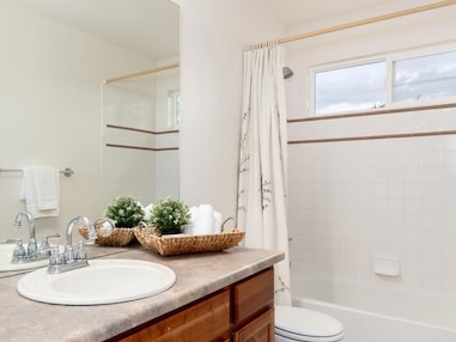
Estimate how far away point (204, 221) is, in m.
1.69
